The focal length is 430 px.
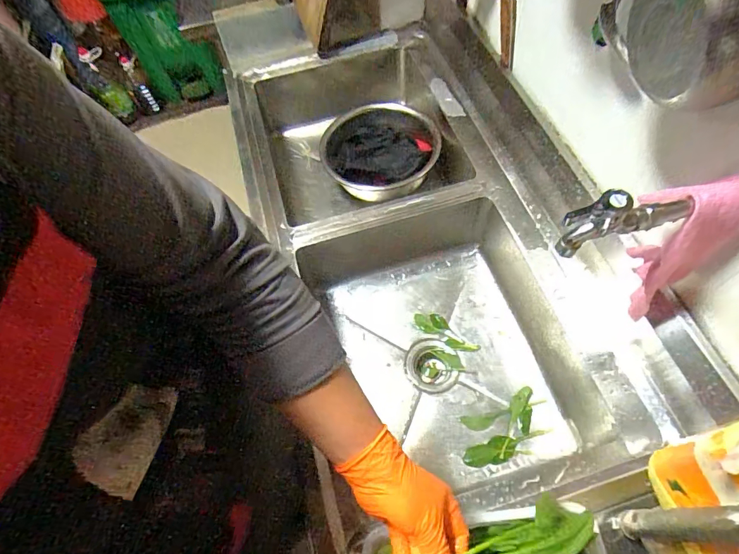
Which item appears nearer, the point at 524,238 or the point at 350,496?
the point at 350,496

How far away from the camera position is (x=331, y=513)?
0.606 metres

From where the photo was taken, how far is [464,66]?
3.592ft

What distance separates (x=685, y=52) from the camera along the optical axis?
1.432ft

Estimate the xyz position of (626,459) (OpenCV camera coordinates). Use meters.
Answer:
(0.374, 0.265, 0.599)

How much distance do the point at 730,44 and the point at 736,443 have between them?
1.205 ft

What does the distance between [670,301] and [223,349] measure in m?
0.664

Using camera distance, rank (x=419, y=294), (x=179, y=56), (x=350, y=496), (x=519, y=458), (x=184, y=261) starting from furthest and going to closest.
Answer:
1. (x=179, y=56)
2. (x=419, y=294)
3. (x=519, y=458)
4. (x=350, y=496)
5. (x=184, y=261)

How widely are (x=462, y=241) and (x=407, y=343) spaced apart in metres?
0.278

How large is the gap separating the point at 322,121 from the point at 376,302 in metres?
0.602

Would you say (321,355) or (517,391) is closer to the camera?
(321,355)

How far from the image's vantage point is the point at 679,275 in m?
0.553

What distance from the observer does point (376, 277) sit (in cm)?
101.3

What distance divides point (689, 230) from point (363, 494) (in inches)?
17.48

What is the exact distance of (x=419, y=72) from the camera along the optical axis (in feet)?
4.074

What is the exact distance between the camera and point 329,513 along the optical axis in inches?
23.88

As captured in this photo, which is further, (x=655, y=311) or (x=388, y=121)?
(x=388, y=121)

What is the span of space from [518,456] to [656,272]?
1.442ft

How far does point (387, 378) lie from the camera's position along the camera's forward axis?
0.890m

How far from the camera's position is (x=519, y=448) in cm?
78.8

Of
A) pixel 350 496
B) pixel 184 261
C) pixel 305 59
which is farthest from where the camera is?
pixel 305 59

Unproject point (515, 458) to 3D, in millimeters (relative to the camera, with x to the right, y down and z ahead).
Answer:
(274, 340, 780)

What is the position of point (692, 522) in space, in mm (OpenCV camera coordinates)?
(318, 241, 401)
